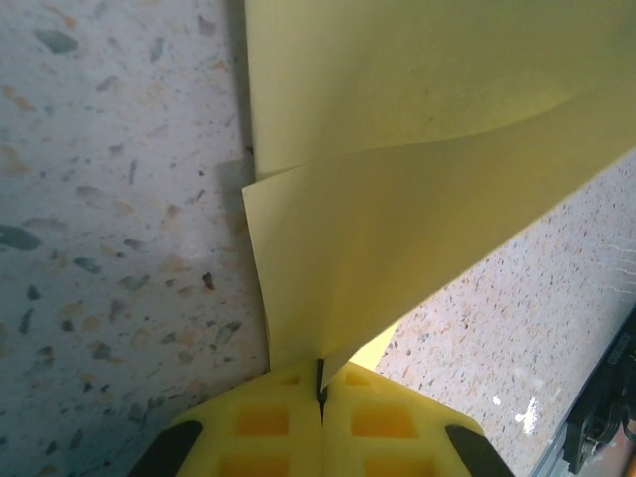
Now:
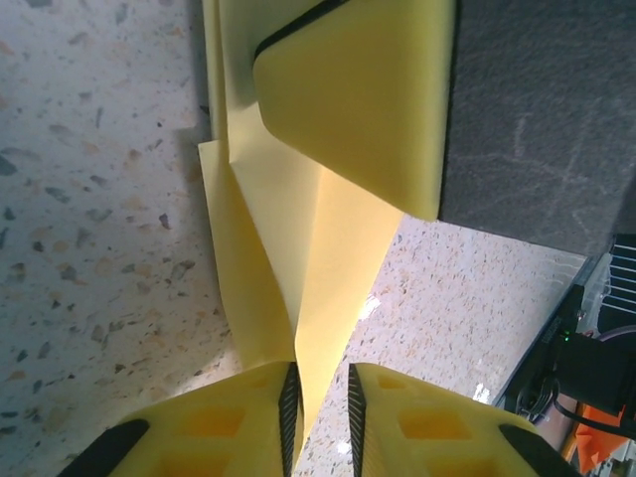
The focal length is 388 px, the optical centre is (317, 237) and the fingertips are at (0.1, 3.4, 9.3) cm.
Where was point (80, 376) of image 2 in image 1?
[117, 461]
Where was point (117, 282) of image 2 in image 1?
[156, 355]
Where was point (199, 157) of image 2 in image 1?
[244, 203]
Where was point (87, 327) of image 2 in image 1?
[124, 407]
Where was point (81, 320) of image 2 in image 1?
[117, 401]
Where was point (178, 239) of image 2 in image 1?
[223, 300]
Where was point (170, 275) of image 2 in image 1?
[215, 340]
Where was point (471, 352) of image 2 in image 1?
[534, 381]
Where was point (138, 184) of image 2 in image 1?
[178, 243]
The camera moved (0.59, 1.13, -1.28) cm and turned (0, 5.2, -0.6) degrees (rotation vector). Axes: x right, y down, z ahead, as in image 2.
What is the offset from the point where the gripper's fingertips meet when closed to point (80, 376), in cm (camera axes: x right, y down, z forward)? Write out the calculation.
Match in image 1: (117, 461)
Lens distortion: small
Corrected for the turn = (117, 461) rotated by (0, -5.2, 0.6) degrees = (68, 471)
Parallax in y = 471 − 376 = 95 px
Pixels from centre = 471 − 237 = 234 px
Depth = (focal length × move down − pixels from centre × move ahead) / parallax = (388 × 1.13 − 234 × (-1.28)) / 95 = (438.44 − (-299.52)) / 95 = 737.96 / 95 = 7.8 cm
Right of the camera = (x − centre x) × depth / focal length = (80 − 317) × 7.8 / 388 = -4.8 cm
Down from the camera = (y − centre y) × depth / focal length = (376 − 237) × 7.8 / 388 = 2.8 cm
Offset = (right, down, depth) − fingertips = (-4.8, 2.8, 7.8) − (0.1, 3.4, 9.3) = (-4.9, -0.6, -1.5) cm
Is that point where the fingertips would close? maybe
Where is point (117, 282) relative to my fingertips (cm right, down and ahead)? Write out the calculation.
Match in image 1: (156, 355)
Lens distortion: small
Corrected for the turn = (156, 355) rotated by (0, -5.2, 0.6) degrees = (112, 358)
Parallax in y = 358 − 282 = 76 px
Pixels from centre = 358 − 237 = 121 px
Depth = (focal length × move down − pixels from centre × move ahead) / parallax = (388 × 1.13 − 121 × (-1.28)) / 76 = (438.44 − (-154.88)) / 76 = 593.32 / 76 = 7.8 cm
Right of the camera = (x − centre x) × depth / focal length = (117 − 317) × 7.8 / 388 = -4.0 cm
Down from the camera = (y − centre y) × depth / focal length = (282 − 237) × 7.8 / 388 = 0.9 cm
Offset = (right, down, depth) − fingertips = (-4.0, 0.9, 7.8) − (0.1, 3.4, 9.3) = (-4.1, -2.5, -1.5) cm
Is that point where the fingertips would close? no
